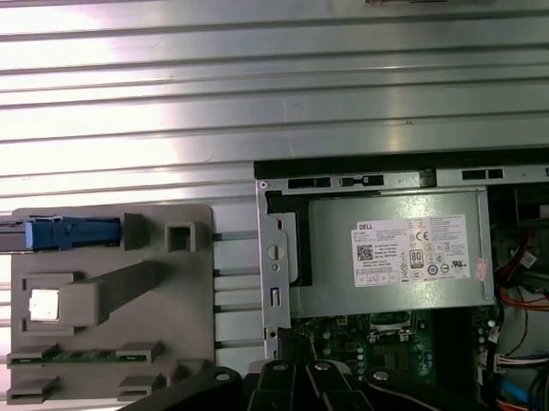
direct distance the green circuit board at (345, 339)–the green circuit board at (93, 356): 26.2 cm
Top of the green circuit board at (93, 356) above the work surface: 2.7 cm
